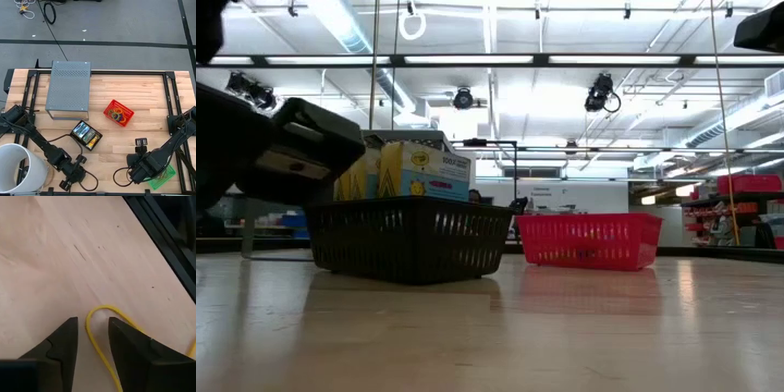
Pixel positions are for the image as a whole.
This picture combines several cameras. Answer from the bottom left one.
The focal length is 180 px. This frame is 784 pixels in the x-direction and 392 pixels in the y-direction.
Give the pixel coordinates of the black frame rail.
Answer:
(173, 256)

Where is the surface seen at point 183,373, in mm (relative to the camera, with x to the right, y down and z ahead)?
(20, 19, 44)

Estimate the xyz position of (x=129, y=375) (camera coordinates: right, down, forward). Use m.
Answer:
(0.013, 0.035, 0.076)

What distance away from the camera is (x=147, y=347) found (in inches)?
2.76

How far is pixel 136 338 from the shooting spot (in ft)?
0.25

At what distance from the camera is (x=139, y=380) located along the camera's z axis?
67 millimetres

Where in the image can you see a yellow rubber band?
[89,331]

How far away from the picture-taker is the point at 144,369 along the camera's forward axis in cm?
6.3

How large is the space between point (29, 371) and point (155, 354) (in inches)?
1.85

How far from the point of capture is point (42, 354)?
6.0cm

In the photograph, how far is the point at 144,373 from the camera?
0.206 feet

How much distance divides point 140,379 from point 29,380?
4.6 centimetres

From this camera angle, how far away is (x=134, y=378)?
71 mm

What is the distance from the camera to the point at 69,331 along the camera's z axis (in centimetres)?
8.1

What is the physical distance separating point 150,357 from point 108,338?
1.84 inches
